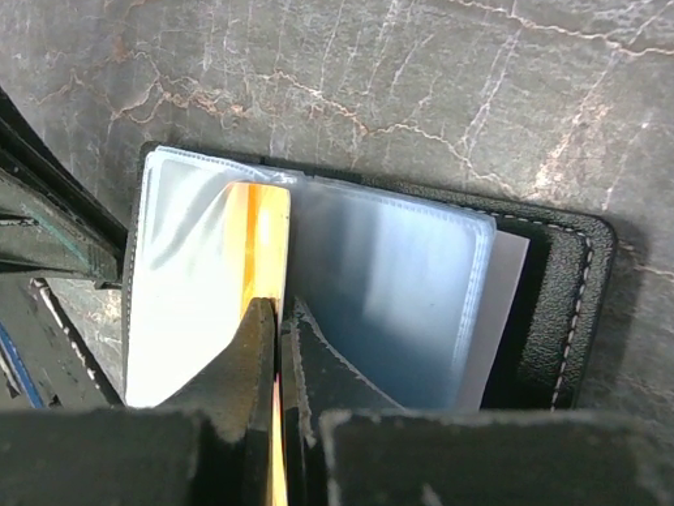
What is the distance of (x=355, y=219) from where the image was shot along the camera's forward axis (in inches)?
5.43

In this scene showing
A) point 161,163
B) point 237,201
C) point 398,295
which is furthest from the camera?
point 161,163

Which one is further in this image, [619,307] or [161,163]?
[161,163]

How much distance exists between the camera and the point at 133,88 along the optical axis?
22.0 centimetres

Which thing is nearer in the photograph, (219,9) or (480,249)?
(480,249)

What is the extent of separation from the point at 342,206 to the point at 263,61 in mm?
59

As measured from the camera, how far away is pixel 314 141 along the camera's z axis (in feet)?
0.514

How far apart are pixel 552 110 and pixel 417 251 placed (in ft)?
0.128

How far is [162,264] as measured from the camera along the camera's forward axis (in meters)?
0.186

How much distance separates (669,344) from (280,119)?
0.365 feet

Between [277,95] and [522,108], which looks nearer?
[522,108]

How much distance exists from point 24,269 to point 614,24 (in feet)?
0.652

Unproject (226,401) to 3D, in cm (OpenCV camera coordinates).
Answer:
(-1.6, 2.1, 7.9)

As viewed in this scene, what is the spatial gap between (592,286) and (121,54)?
0.656ft

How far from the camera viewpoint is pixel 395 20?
0.137 m

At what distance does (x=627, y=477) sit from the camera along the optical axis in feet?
0.110

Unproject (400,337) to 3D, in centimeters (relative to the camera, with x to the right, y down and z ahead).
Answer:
(1.4, 1.9, 13.1)

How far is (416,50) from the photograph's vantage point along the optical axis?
5.27 inches

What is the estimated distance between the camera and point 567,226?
11.2 centimetres

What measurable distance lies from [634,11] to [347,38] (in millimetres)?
67

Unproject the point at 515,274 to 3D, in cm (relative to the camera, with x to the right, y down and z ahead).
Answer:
(3.5, 0.4, 11.6)

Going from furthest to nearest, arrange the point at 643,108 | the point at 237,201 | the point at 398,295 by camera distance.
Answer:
the point at 237,201, the point at 398,295, the point at 643,108

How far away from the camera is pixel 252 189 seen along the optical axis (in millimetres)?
153
